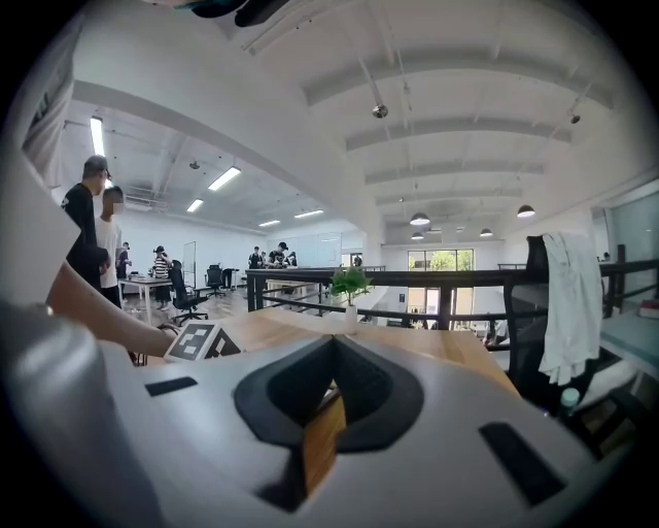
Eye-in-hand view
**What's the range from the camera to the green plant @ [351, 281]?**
0.56 meters

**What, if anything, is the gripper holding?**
The gripper isn't holding anything.

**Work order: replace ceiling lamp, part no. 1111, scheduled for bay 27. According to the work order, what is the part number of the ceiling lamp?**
Part no. 1111

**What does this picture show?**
A fisheye view over a gripper shows a bright, white-walled office with a wooden table, a small potted plant, black railings, office chairs and several people in the background.

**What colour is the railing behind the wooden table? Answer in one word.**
Black

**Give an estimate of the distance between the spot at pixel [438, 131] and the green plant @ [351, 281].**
3.46 meters

